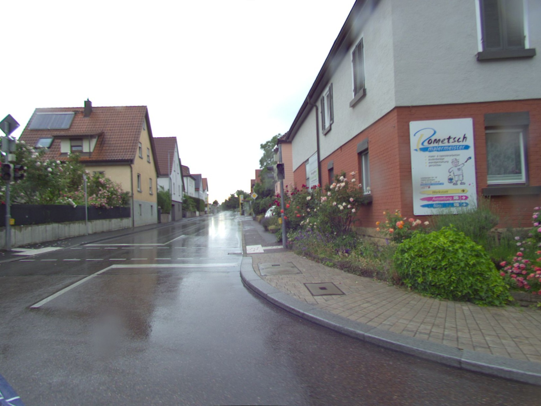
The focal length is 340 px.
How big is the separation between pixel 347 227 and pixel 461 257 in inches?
162

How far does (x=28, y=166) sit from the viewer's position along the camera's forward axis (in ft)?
42.4

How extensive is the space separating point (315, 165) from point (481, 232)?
9989 mm

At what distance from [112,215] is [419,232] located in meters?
20.2

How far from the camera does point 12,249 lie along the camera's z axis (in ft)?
38.5

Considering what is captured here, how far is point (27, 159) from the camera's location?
12.6m

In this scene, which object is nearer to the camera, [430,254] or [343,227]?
[430,254]

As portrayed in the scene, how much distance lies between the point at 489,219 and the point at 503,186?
1.32m

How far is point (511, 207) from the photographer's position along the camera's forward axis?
7.34 metres

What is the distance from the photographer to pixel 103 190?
21.6 m

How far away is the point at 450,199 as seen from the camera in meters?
7.39

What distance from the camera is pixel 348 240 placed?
8.79 m

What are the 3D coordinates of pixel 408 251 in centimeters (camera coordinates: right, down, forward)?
(240, 82, 601)

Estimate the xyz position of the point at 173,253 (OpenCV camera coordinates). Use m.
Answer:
(-12.22, 6.13, 41.72)

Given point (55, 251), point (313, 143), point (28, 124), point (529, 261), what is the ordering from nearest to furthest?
point (529, 261) → point (55, 251) → point (313, 143) → point (28, 124)

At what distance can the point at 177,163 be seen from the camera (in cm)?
4540

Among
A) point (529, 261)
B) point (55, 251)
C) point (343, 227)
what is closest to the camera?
point (529, 261)

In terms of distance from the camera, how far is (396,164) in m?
7.70

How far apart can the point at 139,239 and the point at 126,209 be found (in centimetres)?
391

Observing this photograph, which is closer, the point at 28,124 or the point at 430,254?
the point at 430,254

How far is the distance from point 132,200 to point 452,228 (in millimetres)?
23766

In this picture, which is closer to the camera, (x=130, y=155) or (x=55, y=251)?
(x=55, y=251)

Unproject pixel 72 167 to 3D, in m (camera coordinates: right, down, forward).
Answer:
(-13.85, -2.42, 22.88)
